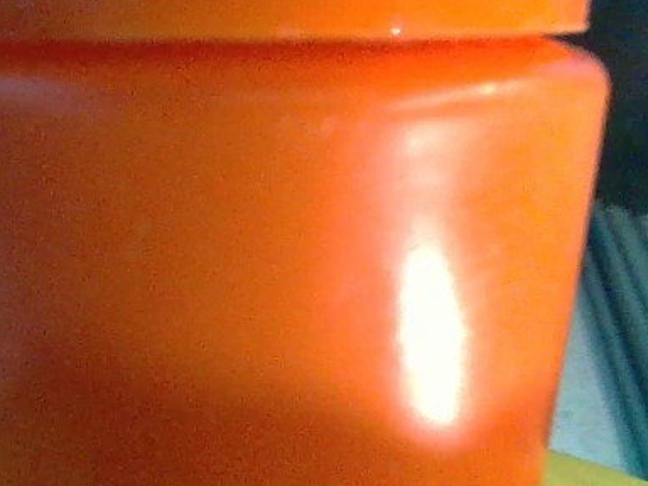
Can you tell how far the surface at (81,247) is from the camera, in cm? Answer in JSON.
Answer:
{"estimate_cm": 4.3}
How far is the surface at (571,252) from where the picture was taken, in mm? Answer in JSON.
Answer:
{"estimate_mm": 55}
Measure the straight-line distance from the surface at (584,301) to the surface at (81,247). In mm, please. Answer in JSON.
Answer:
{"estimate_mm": 536}
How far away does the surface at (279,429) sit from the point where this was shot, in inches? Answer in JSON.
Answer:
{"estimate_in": 1.9}
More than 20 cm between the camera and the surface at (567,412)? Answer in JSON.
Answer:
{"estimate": true}
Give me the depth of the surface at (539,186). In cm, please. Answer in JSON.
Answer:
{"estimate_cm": 5.0}
